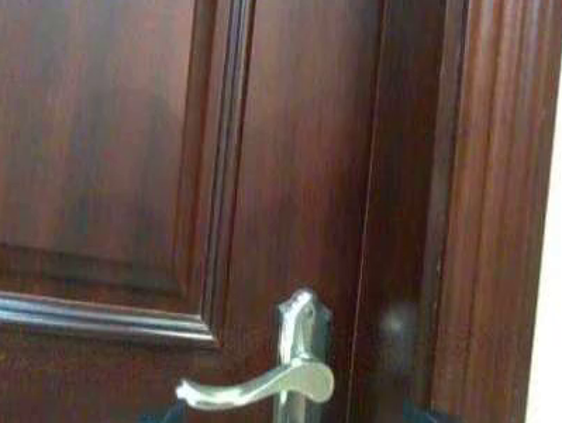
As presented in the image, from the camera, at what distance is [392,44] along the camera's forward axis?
1.260 feet

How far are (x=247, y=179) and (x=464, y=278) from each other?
0.566ft

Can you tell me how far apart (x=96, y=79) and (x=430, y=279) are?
26.4cm

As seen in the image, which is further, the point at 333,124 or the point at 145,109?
the point at 333,124

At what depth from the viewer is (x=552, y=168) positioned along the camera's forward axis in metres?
0.334

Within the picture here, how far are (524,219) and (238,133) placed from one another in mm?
212

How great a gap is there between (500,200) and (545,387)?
11.5 cm

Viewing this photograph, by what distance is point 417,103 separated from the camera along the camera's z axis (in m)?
0.343

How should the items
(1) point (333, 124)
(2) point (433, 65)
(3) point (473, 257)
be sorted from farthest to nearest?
(1) point (333, 124) > (2) point (433, 65) > (3) point (473, 257)

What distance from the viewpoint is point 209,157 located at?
0.366m

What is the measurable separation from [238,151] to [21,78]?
0.162 metres

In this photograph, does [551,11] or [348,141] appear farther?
[348,141]

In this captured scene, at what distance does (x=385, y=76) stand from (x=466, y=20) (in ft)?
0.276

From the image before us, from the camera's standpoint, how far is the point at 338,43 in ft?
1.296

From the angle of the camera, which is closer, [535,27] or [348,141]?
[535,27]

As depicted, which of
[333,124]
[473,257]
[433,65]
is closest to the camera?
[473,257]

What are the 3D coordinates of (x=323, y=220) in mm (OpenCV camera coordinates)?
(36, 6, 387)

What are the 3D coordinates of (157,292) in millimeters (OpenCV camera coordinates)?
(-96, 47, 353)

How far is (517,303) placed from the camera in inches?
11.68

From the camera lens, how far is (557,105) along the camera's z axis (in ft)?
1.007

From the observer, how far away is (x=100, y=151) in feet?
1.130

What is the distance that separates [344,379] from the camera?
1.236 feet

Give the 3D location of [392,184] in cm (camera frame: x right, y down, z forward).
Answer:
(8.7, -1.6, 35.9)
